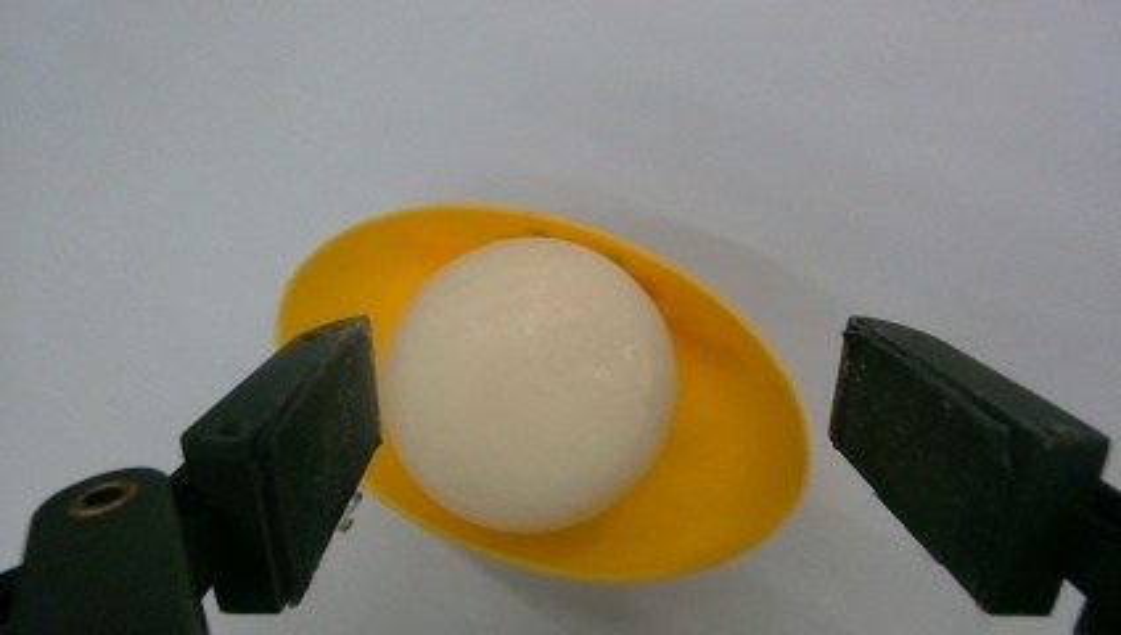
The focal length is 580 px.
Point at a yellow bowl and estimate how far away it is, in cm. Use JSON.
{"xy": [715, 496], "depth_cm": 13.0}
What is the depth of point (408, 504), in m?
0.127
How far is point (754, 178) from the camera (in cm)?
18.9
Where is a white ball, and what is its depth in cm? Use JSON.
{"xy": [527, 377], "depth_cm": 12.1}
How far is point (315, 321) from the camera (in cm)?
14.9
